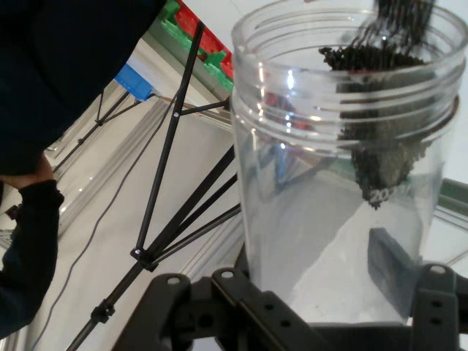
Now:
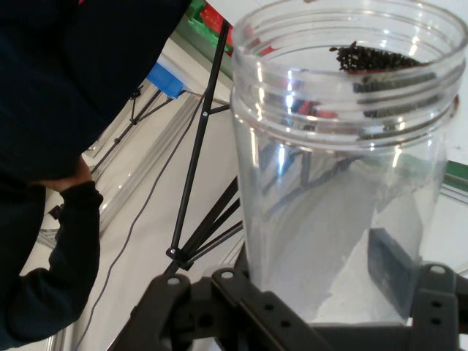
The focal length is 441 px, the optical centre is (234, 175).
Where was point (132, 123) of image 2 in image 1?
[98, 124]
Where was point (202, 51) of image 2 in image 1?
[175, 54]
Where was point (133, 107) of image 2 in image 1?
[99, 108]
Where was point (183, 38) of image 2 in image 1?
[155, 40]
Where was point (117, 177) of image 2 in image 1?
[79, 178]
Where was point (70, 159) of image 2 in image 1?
[33, 154]
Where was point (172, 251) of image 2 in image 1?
[137, 251]
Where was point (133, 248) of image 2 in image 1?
[93, 251]
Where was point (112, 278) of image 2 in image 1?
[69, 282]
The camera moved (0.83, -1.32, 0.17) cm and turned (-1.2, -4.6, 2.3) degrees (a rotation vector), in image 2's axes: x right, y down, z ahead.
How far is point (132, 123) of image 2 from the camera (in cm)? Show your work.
In image 1: (98, 124)
Lens distortion: small
Without the rotation = (98, 124) rotated by (1.2, 4.6, -2.3) degrees = (134, 121)
Disparity in x = 134 - 132 = 2 px, too small to triangulate
Depth by eye: about 312.9 cm
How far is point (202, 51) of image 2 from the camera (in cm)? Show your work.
In image 1: (175, 54)
Lens distortion: small
Without the rotation = (175, 54) rotated by (1.2, 4.6, -2.3) degrees = (206, 47)
Disparity in x = 206 - 202 = 4 px, too small to triangulate
Depth by eye: about 121.8 cm
